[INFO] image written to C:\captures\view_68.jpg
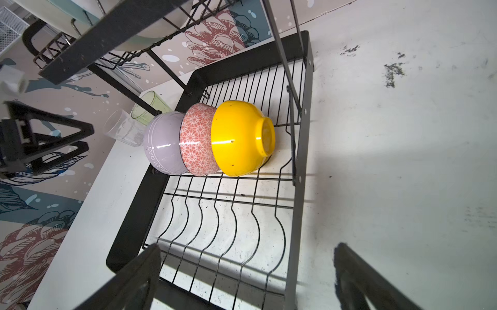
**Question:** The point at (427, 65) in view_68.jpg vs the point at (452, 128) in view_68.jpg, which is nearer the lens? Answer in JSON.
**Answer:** {"estimate": "point at (452, 128) in view_68.jpg"}

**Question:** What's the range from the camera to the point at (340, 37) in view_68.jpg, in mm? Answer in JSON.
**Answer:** {"estimate_mm": 353}

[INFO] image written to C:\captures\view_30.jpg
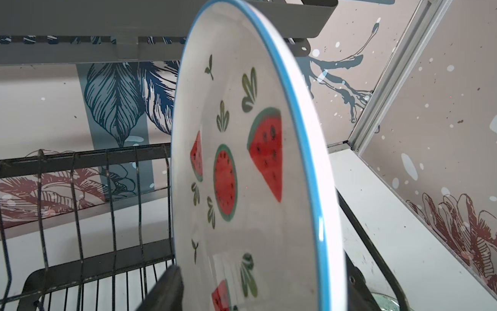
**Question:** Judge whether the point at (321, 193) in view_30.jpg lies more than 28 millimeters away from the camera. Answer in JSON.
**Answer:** {"estimate": true}

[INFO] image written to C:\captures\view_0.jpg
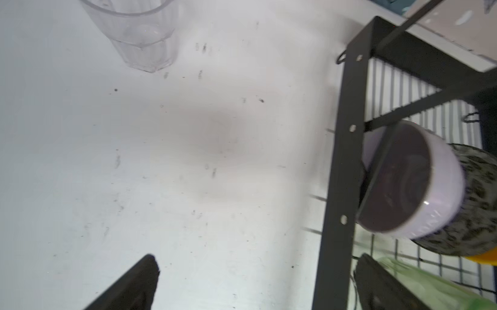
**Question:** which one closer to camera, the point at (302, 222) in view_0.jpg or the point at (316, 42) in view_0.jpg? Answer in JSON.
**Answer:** {"estimate": "point at (302, 222) in view_0.jpg"}

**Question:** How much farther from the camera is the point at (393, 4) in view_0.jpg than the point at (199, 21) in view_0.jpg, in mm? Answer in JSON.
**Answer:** {"estimate_mm": 128}

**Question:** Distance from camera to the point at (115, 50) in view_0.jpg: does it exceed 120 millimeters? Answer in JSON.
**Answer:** {"estimate": true}

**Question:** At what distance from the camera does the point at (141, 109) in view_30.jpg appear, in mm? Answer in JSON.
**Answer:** {"estimate_mm": 415}

